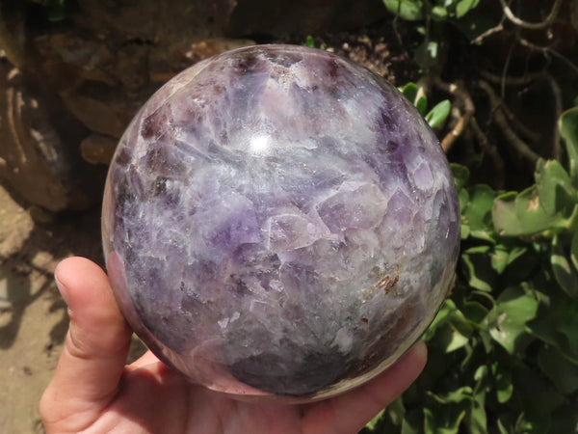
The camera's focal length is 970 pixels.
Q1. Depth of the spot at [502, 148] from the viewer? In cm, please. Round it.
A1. 71 cm

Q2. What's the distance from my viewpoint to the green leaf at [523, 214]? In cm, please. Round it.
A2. 55 cm

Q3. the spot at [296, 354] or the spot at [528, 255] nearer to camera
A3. the spot at [296, 354]

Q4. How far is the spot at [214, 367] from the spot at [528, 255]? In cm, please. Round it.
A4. 25 cm

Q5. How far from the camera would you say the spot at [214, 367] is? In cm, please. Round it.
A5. 43 cm

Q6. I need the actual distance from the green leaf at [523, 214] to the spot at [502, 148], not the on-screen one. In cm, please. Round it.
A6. 17 cm

